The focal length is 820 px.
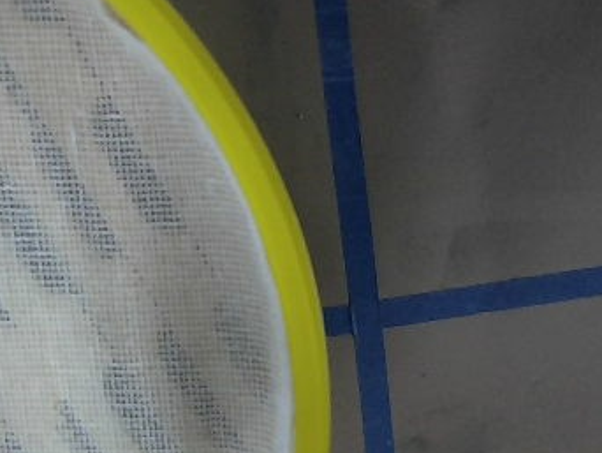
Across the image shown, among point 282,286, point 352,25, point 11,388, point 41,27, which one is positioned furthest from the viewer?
point 352,25

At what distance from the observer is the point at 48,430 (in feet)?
0.67

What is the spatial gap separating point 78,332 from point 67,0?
0.08 metres

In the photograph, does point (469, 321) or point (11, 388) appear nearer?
point (11, 388)

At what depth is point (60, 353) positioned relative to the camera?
0.20 meters

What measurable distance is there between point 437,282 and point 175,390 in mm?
108

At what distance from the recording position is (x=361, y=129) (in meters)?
0.26

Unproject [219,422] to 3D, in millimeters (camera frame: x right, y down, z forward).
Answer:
(-20, 48, 196)

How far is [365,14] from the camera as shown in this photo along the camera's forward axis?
25.8cm

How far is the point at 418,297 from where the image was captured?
0.27 meters

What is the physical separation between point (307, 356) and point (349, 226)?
0.346ft

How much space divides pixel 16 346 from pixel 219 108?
91 millimetres

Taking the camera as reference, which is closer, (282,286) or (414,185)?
(282,286)

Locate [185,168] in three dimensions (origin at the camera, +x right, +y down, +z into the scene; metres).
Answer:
(-0.027, -0.014, 0.189)

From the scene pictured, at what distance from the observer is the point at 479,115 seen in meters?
0.27

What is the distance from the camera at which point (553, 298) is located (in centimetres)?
28.0

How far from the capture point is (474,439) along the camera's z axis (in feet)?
0.93

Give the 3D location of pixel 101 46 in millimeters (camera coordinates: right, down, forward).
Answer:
(-45, -41, 185)

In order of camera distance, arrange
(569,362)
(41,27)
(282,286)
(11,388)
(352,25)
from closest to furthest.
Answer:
1. (282,286)
2. (41,27)
3. (11,388)
4. (352,25)
5. (569,362)

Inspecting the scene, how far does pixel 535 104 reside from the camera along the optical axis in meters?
0.27

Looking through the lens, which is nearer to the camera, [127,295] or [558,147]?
[127,295]

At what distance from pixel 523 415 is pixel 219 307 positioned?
138mm

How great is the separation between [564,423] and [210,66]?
0.19 m
